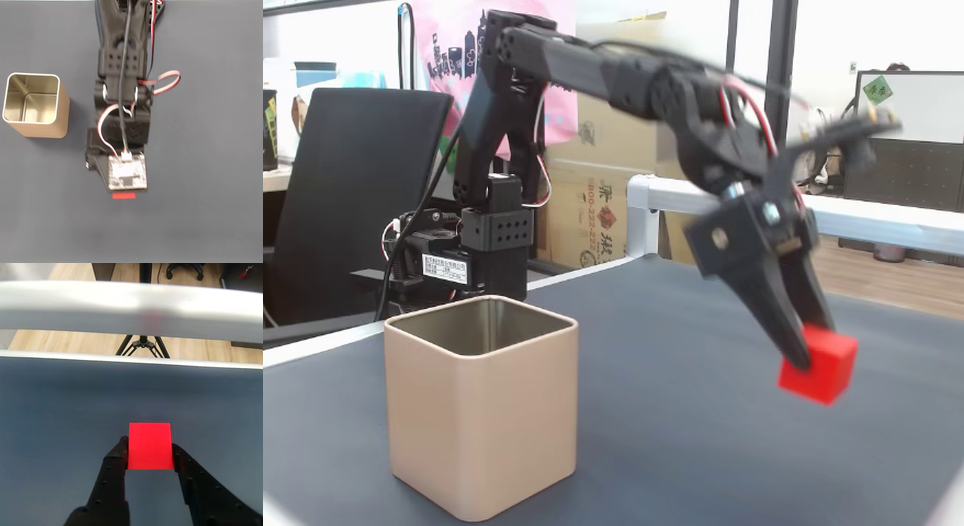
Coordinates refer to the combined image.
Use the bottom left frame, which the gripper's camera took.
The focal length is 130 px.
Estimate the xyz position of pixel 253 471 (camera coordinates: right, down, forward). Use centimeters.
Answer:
(14.4, 9.2, 14.6)

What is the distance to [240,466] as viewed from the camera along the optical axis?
0.148 m

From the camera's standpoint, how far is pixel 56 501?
15.0 centimetres

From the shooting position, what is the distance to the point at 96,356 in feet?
0.592

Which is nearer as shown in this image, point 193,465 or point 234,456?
point 193,465

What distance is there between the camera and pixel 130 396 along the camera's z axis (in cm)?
16.8

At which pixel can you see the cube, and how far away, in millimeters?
(149, 446), 114 millimeters

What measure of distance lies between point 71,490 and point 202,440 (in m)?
0.158

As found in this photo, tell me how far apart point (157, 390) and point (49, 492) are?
6.50 inches

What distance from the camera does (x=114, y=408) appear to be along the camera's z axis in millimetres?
166

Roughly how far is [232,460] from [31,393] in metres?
0.256

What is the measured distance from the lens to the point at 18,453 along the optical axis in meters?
0.164

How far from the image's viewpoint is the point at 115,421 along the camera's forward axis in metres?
0.163

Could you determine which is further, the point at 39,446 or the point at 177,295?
the point at 39,446

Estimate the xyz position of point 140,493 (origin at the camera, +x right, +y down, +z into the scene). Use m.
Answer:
(0.010, 0.108, 0.147)

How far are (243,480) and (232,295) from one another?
19.1 cm

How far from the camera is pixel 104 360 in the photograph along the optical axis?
0.178 meters

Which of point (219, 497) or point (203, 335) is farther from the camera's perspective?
point (203, 335)
